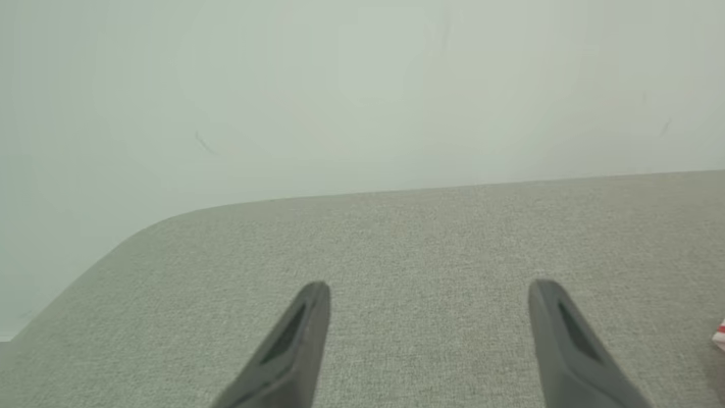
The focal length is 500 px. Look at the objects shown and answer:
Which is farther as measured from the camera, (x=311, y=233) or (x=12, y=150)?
(x=12, y=150)

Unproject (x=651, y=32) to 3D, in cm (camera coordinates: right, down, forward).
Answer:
(33.5, -20.1, 57.2)

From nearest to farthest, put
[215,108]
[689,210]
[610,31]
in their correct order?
[689,210] → [610,31] → [215,108]

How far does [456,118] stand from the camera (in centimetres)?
64.4

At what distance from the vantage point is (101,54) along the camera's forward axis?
0.69m

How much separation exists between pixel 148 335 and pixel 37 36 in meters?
0.53

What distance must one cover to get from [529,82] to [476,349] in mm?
445

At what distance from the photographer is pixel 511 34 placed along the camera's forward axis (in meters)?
0.60

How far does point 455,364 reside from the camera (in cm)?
25.0

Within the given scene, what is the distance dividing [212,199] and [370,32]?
315mm

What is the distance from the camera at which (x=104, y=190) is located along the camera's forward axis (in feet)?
2.50

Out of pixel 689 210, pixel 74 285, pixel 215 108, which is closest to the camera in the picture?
pixel 689 210

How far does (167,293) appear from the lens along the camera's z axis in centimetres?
38.2

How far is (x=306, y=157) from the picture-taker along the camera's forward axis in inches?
27.33

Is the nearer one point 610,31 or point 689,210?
point 689,210

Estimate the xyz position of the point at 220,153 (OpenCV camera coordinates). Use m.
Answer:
(-0.187, -0.064, 0.710)

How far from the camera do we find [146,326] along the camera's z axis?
0.34m

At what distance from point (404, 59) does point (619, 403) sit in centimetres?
59.6

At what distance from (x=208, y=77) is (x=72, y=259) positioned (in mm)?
384

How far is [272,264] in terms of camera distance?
39.1 centimetres

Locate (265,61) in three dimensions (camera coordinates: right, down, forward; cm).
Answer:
(-11.6, -17.1, 65.8)

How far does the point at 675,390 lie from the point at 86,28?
739 mm

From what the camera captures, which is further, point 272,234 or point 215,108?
point 215,108
